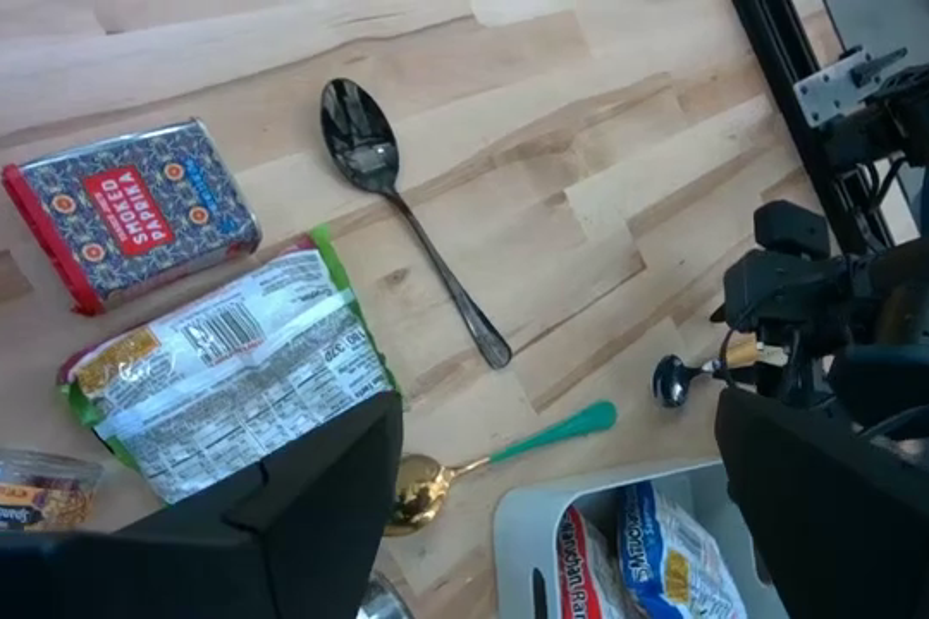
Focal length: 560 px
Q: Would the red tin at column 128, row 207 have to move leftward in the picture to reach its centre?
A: no
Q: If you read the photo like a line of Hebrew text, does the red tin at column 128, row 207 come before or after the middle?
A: after
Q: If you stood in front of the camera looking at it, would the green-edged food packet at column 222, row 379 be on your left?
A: no
